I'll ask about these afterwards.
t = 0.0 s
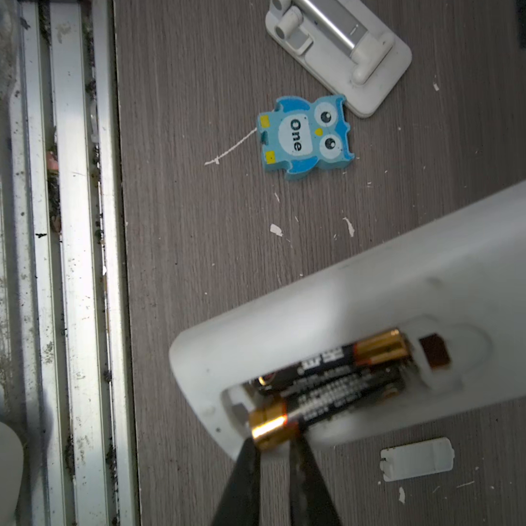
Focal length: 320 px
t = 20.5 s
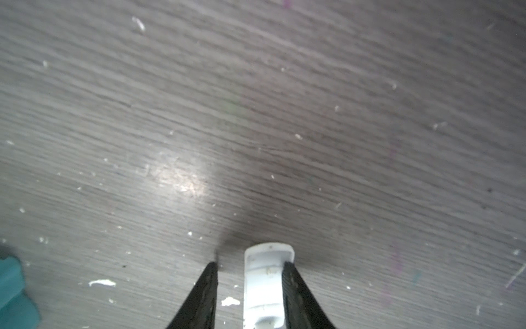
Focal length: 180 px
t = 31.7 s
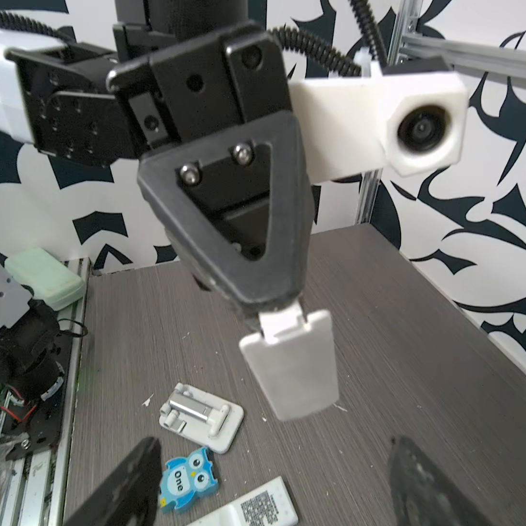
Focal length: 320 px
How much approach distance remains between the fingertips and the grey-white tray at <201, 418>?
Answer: About 25.4 cm along the axis.
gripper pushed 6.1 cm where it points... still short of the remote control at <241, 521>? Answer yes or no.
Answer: yes
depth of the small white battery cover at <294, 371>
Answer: I'd say 9.2 cm.
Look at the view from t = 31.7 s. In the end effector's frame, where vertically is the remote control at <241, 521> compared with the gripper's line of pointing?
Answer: 31.7 cm down relative to the gripper axis.
